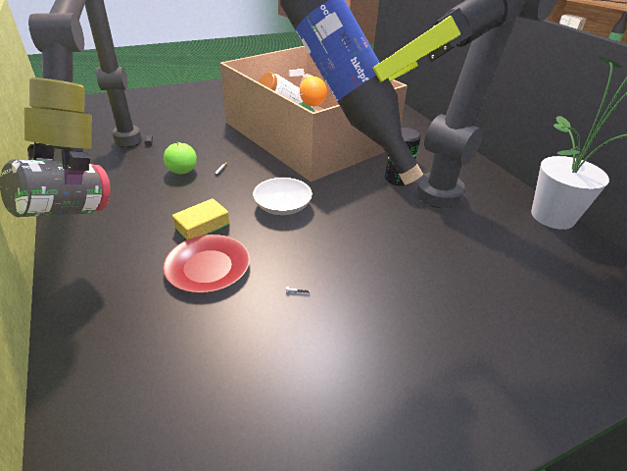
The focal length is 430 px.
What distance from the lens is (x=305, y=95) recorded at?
1.138 meters

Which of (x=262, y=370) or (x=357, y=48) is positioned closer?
(x=357, y=48)

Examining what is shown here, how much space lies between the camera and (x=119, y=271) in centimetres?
78.1

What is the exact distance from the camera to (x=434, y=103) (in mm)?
1486

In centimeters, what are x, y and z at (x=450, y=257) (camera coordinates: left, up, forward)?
(-26.4, -4.3, 83.9)

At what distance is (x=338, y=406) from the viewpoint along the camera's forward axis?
0.593 m

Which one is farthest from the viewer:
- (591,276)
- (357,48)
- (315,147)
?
(315,147)

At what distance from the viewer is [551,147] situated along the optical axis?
1.116 metres

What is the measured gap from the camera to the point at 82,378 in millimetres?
614

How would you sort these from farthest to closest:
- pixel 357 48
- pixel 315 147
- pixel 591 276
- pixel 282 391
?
pixel 315 147
pixel 591 276
pixel 282 391
pixel 357 48

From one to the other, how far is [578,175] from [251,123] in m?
0.773

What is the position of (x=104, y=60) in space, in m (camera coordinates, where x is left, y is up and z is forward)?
(0.487, 0.407, 1.010)

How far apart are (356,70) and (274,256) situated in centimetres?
38.5

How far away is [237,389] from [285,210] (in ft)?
1.271

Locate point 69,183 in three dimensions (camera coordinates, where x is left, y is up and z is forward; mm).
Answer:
(371, 79, 657)

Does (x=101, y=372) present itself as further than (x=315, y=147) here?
No

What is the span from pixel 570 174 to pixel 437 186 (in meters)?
0.259

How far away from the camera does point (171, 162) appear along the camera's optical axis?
997 millimetres

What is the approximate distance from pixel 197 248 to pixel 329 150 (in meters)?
0.394

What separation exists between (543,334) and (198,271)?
1.943 feet

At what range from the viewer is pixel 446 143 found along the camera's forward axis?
88.5 centimetres

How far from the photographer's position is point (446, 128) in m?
0.885
